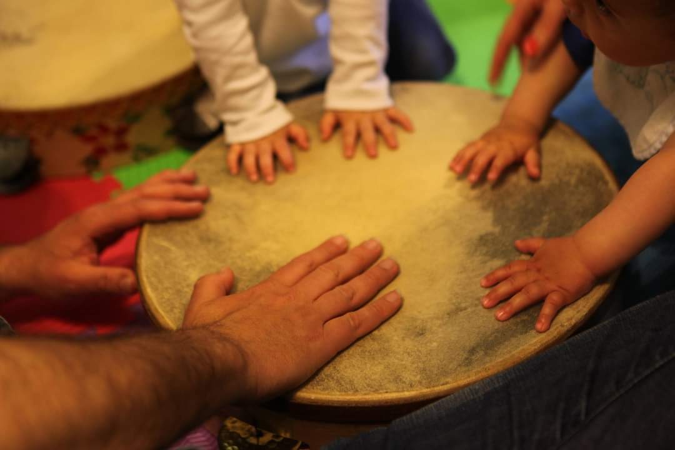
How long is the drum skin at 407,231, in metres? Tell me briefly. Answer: The object referred to as the drum skin at 407,231 is roughly 0.48 metres long.
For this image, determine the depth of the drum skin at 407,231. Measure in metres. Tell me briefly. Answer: From where the picture was taken, the drum skin at 407,231 is about 0.97 metres away.
